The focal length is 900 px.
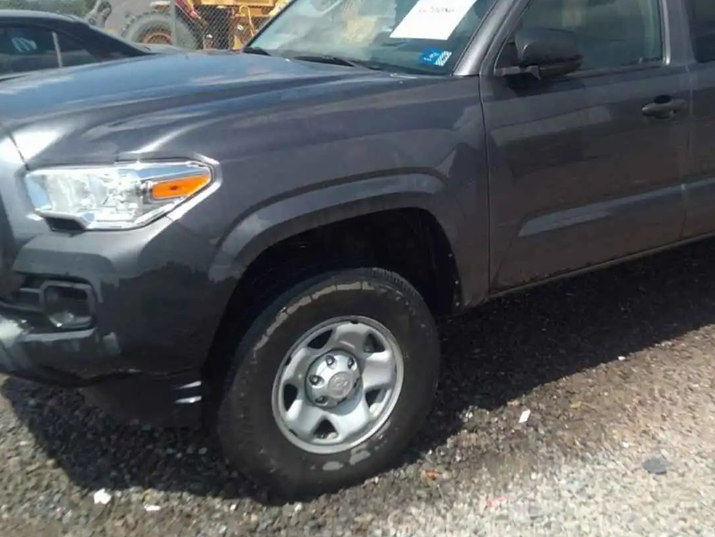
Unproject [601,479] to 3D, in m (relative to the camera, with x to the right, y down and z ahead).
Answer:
(0.91, 0.79, 3.37)

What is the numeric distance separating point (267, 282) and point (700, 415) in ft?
6.53

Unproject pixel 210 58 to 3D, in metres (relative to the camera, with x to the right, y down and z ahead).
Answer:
(-0.64, -0.92, 4.00)

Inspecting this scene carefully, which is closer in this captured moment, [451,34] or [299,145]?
[299,145]

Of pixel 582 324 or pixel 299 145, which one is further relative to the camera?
pixel 582 324

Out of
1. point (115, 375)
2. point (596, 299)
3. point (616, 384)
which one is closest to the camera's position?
point (115, 375)

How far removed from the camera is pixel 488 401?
13.0ft

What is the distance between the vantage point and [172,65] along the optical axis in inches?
150

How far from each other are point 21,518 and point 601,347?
2710mm

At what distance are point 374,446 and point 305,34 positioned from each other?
203 centimetres

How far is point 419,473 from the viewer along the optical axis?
11.4ft

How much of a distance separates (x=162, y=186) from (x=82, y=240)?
0.29 m

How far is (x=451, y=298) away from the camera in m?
3.52

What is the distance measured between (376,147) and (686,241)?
1.93 m

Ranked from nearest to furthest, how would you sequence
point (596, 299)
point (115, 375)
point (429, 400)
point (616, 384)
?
1. point (115, 375)
2. point (429, 400)
3. point (616, 384)
4. point (596, 299)

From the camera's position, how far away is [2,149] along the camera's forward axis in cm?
295

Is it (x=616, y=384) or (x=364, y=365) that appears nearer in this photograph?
(x=364, y=365)

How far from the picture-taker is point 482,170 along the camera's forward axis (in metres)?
3.36

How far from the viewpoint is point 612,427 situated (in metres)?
3.73

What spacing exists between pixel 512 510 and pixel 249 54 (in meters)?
2.36

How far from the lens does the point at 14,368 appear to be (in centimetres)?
290

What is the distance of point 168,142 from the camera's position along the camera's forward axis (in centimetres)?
282

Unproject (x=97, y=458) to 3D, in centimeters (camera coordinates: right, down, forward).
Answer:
(-99, 72, 361)
